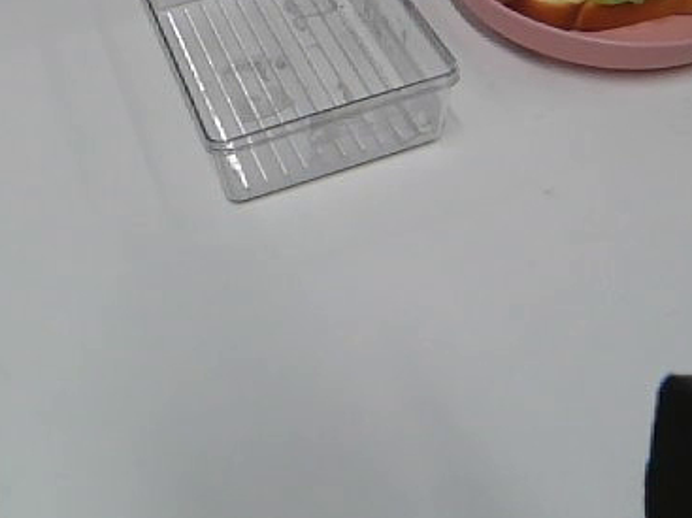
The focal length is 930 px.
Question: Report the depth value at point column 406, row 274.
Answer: About 44.3 centimetres

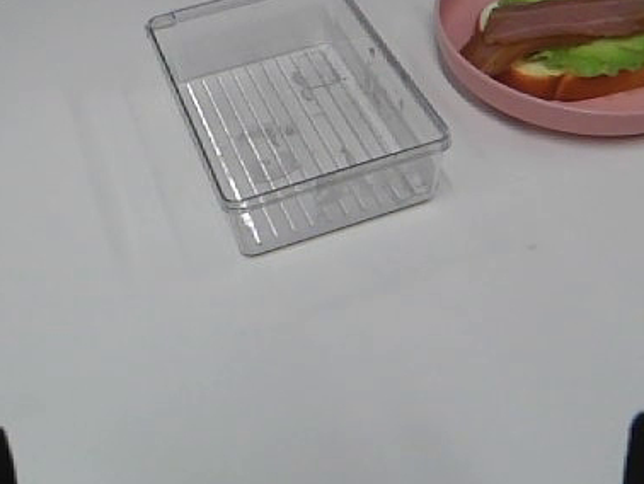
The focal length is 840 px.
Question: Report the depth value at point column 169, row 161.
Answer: About 53.1 centimetres

